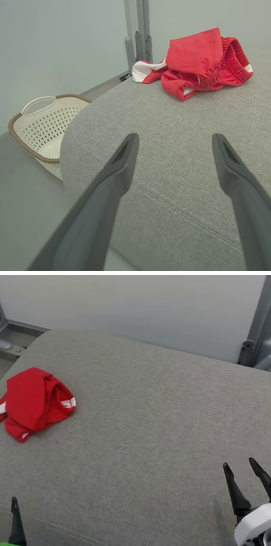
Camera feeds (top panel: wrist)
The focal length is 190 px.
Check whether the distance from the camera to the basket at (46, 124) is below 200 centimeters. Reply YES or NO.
YES
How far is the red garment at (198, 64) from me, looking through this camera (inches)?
9.6 inches
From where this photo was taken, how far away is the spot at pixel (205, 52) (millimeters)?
252 millimeters
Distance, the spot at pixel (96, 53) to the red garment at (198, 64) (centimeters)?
69.5 centimeters
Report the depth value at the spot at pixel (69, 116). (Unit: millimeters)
757 millimeters
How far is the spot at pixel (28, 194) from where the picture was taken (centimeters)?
57.5 centimeters
